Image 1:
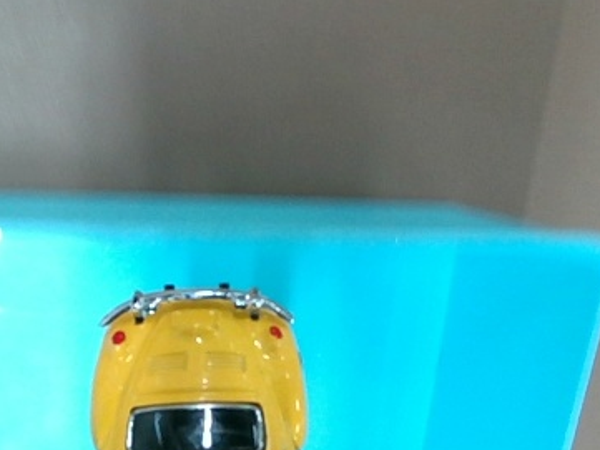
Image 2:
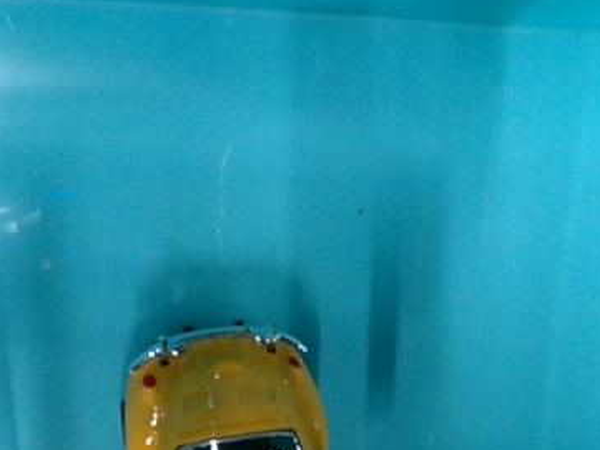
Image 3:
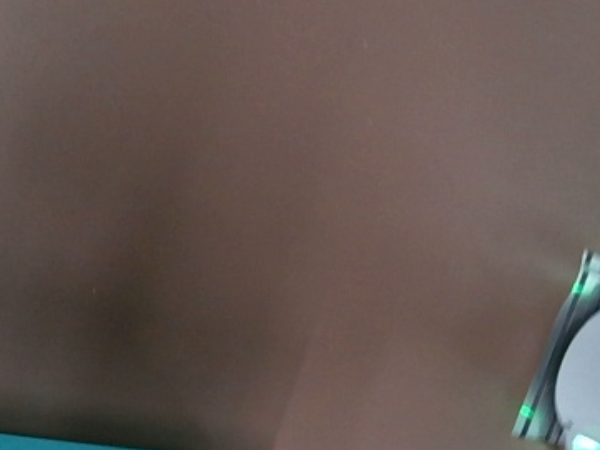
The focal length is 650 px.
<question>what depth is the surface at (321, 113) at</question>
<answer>About 0.485 m from the camera.</answer>
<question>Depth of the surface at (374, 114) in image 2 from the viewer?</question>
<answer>Around 0.164 m.</answer>
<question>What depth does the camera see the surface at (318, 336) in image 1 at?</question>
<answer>Approximately 0.338 m.</answer>
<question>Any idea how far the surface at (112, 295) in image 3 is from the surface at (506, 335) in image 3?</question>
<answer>My estimate is 0.376 m.</answer>
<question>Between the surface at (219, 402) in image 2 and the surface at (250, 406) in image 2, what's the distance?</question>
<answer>I get 0.006 m.</answer>
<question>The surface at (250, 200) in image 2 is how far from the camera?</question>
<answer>Maybe 0.156 m.</answer>
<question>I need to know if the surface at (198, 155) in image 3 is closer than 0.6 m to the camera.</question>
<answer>yes</answer>
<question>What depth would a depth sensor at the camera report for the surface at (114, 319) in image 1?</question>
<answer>About 0.141 m.</answer>
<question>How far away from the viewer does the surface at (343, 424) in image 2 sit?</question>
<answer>The camera is 0.169 m from the surface at (343, 424) in image 2.</answer>
